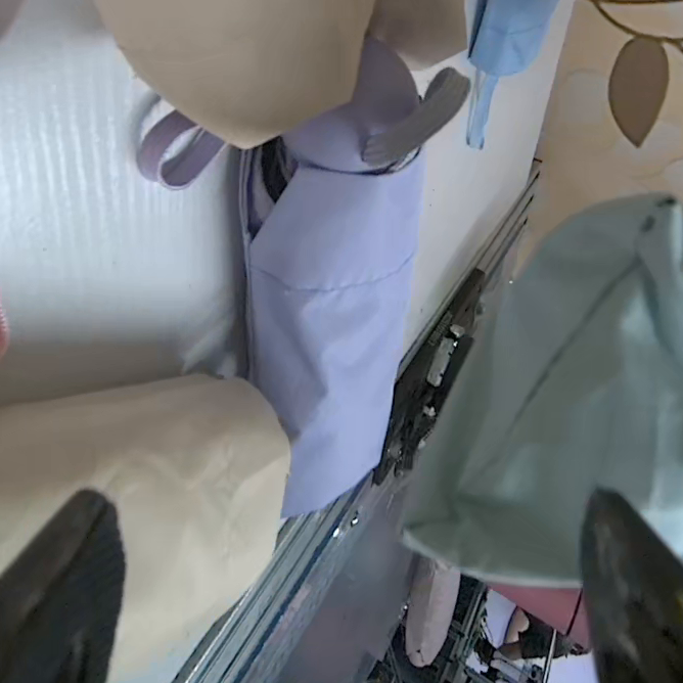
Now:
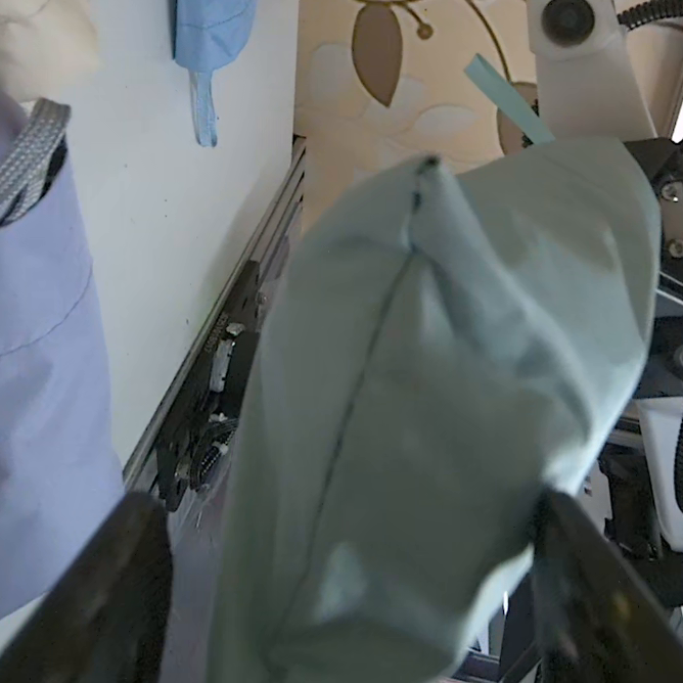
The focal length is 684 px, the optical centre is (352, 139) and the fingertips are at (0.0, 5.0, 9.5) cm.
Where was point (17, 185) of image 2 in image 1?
[412, 141]
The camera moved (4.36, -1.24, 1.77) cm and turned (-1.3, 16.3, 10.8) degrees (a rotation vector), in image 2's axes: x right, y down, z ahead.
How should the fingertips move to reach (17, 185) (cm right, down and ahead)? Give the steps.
Match in image 1: (412, 141)
Lens distortion: small
Without the rotation = (412, 141) rotated by (1.3, -16.3, -10.8) degrees = (214, 133)
Shift in x = 214 − 17 = 197 px
Pixels from centre = 214 − 352 = -138 px
Depth = (focal length × move right − pixels from centre × move ahead) ÷ shift = (684 × 4.36 − (-138) × 1.77) ÷ 197 = (2982.24 − (-244.26)) ÷ 197 = 3226.5 ÷ 197 = 16.4 cm
Right of the camera = (x − centre x) × depth ÷ focal length = (17 − 352) × 16.4 ÷ 684 = -8.0 cm
Down from the camera = (y − centre y) × depth ÷ focal length = (185 − 139) × 16.4 ÷ 684 = 1.1 cm
From the fingertips = (right, down, depth) − fingertips = (-8.0, 1.1, 16.4) − (0.0, 5.0, 9.5) = (-8.0, -3.9, 6.9) cm
Is that point where the fingertips would close? no
